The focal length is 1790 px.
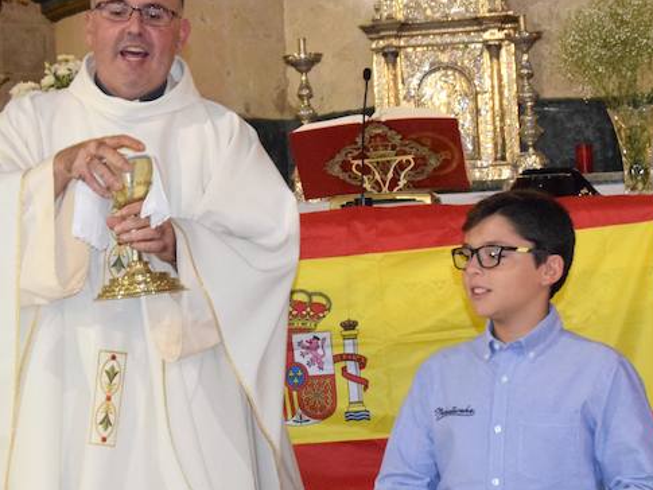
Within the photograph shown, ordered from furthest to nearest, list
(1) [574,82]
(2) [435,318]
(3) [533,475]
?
(1) [574,82] > (2) [435,318] > (3) [533,475]

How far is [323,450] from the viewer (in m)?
5.95

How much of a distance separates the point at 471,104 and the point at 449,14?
17.7 inches

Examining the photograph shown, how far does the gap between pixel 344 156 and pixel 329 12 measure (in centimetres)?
261

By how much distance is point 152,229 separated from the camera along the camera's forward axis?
3.92 m

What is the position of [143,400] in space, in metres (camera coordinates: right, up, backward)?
(-0.43, -0.36, -4.18)

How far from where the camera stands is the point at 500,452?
3.55m

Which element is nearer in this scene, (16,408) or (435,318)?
(16,408)

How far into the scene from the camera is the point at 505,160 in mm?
8278

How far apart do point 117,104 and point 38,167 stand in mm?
332

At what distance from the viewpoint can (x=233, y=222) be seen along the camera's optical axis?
14.0ft

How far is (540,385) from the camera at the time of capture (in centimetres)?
357

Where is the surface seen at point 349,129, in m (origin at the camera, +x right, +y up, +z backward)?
(0.08, 0.41, -6.38)

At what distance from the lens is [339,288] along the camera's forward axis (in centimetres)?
590

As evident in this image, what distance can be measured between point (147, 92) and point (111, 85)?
0.09 m

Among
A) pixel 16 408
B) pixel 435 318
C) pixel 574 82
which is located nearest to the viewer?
pixel 16 408

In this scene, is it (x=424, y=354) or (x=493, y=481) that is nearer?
(x=493, y=481)

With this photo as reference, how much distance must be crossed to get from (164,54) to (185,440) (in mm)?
920

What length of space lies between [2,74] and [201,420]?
4.76 meters

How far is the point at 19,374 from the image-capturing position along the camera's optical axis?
13.7 feet

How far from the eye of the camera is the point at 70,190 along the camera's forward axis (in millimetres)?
4056

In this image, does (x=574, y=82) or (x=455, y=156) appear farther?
(x=574, y=82)

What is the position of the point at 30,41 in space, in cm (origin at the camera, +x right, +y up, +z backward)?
(-243, 167, -1459)
